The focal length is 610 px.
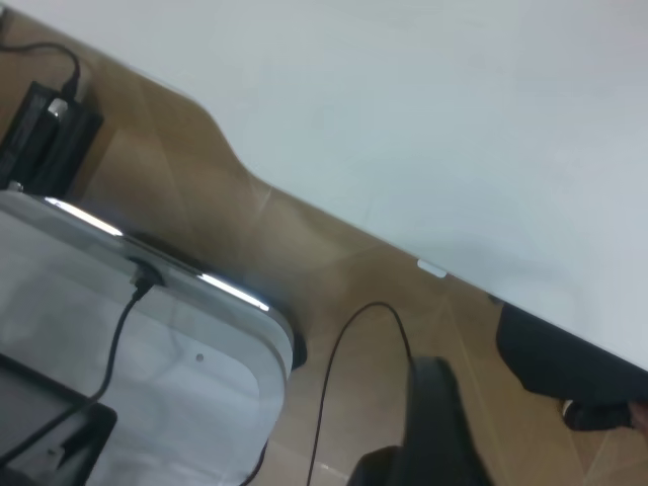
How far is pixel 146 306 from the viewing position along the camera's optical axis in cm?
80.3

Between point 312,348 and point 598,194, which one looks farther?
point 312,348

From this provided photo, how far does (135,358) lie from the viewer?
31.46 inches

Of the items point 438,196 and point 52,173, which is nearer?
point 438,196

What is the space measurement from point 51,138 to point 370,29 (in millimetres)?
909

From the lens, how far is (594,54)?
345 mm

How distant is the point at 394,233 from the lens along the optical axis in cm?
35.5

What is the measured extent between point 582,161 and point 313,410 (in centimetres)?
90.7

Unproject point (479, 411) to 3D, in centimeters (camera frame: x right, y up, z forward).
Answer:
(30.0, -30.5, 115.5)

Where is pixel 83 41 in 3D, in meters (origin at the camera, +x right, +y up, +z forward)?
(-0.133, 0.118, 0.353)

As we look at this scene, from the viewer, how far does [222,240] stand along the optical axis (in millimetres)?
1147

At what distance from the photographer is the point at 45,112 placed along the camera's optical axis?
3.527 ft

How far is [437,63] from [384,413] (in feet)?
3.017

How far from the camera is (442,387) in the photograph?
0.360 feet

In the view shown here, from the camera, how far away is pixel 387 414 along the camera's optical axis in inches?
45.88

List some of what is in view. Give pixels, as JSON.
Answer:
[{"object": "grey-white base plate", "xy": [153, 343]}, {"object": "black cable", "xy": [339, 337]}]

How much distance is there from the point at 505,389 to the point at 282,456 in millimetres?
437
